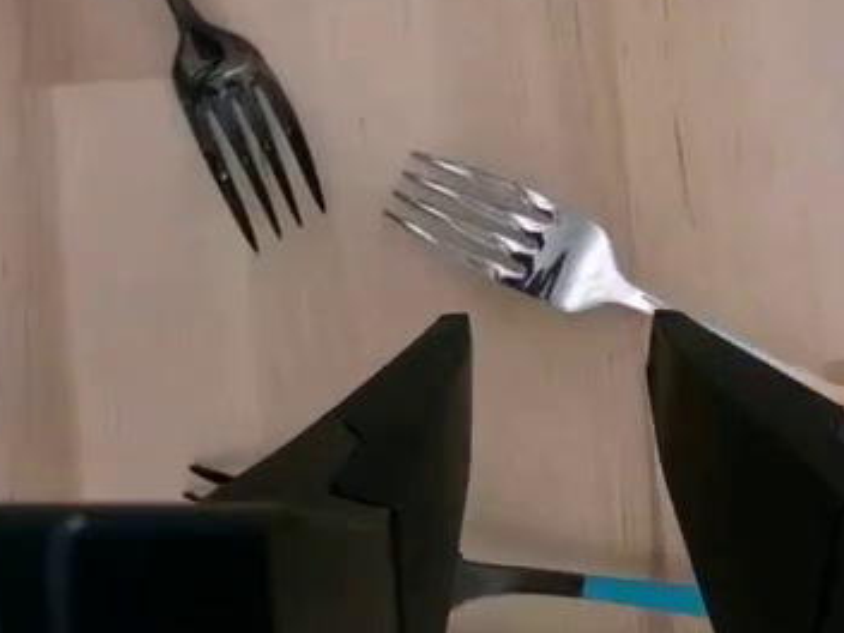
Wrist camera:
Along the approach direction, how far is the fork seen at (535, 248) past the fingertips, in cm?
6.9 centimeters along the approach axis.
